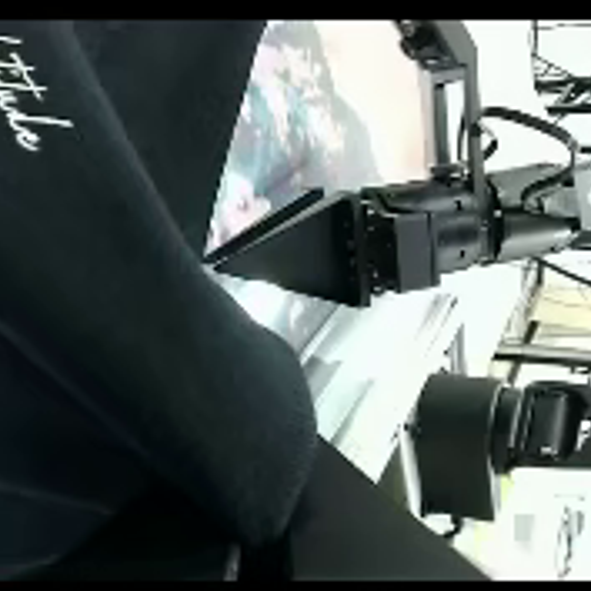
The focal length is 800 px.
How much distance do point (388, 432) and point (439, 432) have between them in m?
0.054

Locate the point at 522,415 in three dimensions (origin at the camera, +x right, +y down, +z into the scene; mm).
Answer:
(208, 111, 743)

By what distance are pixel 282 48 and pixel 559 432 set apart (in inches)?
16.92

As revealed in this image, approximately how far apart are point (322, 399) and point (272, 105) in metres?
0.230

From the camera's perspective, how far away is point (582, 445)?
2.392ft

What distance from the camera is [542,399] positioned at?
742 mm

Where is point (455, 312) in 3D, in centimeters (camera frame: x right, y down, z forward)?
(17.5, 1.8, 88.6)

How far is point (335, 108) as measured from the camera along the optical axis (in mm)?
600

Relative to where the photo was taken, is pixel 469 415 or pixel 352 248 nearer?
pixel 352 248

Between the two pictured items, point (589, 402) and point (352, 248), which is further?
point (589, 402)

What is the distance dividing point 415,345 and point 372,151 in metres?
0.223

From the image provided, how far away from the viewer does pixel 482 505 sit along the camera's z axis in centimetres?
75.1

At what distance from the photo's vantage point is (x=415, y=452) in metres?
0.758

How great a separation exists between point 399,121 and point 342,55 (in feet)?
0.451

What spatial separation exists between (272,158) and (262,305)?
0.319 ft

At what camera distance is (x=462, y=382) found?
765 millimetres

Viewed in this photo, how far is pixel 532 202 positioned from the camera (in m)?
0.501

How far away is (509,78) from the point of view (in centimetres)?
84.0

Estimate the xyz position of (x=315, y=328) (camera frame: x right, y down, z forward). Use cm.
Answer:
(1.5, 2.5, 61.0)

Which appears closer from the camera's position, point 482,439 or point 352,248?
point 352,248

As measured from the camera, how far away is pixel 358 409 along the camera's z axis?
68.3 centimetres
